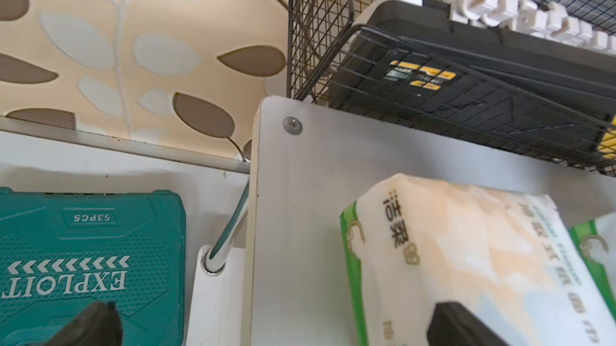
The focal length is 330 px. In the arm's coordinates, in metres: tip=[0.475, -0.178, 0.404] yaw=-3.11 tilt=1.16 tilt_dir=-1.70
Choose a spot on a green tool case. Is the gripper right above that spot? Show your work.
Green tool case: at (43, 252)
Going straight down, the gripper lands at: (236, 342)
Gap right in the picture ≈ -0.154 m
Gap up in the picture ≈ 0.109 m
Picture right, in the arm's axes = (cos(yaw), sin(yaw)) = (cos(-3.11), sin(-3.11)) = (-1.000, -0.032)
Picture up, in the arm's axes = (-sin(yaw), cos(yaw)) = (0.032, -1.000)
Move = gap right × picture right + gap up × picture up = -0.154 × (-1.000, -0.032) + 0.109 × (0.032, -1.000) = (0.157, -0.104) m
Goal = tip + move = (0.475, -0.178) + (0.157, -0.104) = (0.632, -0.282) m
Distance to move = √(0.157² + (-0.104)²) = 0.188 m
Lined up (within 0.02 m)? 0.188 ≥ 0.02, so no
